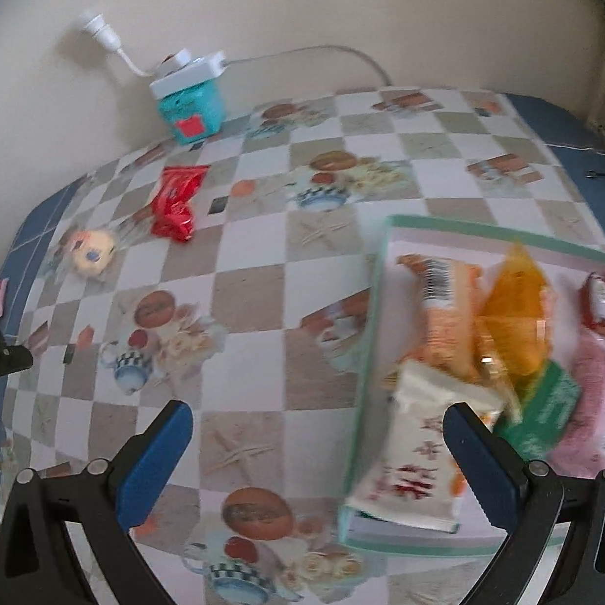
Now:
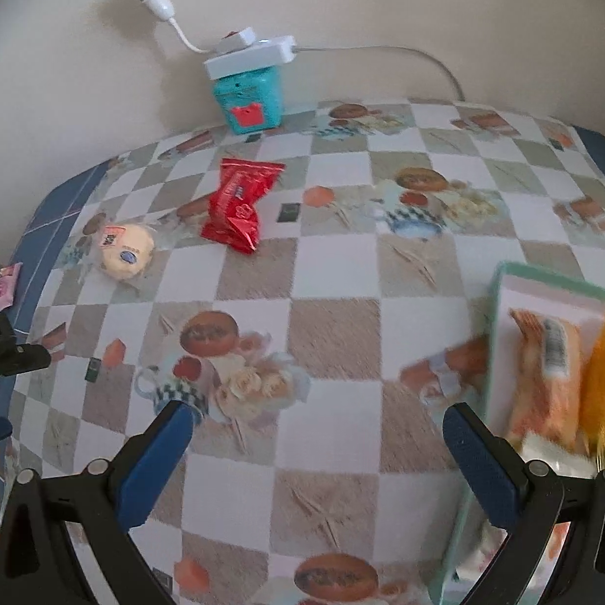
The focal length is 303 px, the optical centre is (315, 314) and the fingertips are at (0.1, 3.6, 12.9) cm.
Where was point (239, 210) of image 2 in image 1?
[174, 207]
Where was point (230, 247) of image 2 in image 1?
[172, 239]
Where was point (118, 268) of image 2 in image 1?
[86, 267]
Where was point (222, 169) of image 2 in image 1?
[164, 175]
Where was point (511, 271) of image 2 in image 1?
[400, 223]
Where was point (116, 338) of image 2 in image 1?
[86, 324]
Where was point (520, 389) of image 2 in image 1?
[414, 327]
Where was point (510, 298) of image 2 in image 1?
[401, 247]
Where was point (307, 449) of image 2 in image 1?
[225, 393]
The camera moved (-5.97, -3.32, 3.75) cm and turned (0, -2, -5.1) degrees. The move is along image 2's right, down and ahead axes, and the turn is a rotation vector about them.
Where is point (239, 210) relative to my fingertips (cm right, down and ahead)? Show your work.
Same point in image 1: (174, 207)
Lens distortion: too large to triangulate
Depth by eye ≈ 23.4 cm
Right of the camera ≈ -6.3 cm
Down from the camera ≈ -8.6 cm
From the fingertips = (right, down, depth) − fingertips = (-6.3, -8.6, 23.4) − (0.1, 3.6, 12.9) = (-6.4, -12.2, 10.5) cm
If I closed now, would that point be between the fingertips? no
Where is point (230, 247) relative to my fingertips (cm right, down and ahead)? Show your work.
Same point in image 1: (172, 239)
Lens distortion: too large to triangulate
Depth by eye ≈ 26.2 cm
Right of the camera ≈ -7.7 cm
Down from the camera ≈ -6.0 cm
From the fingertips = (right, down, depth) − fingertips = (-7.7, -6.0, 26.2) − (0.1, 3.6, 12.9) = (-7.8, -9.6, 13.3) cm
If I closed now, would that point be between the fingertips? no
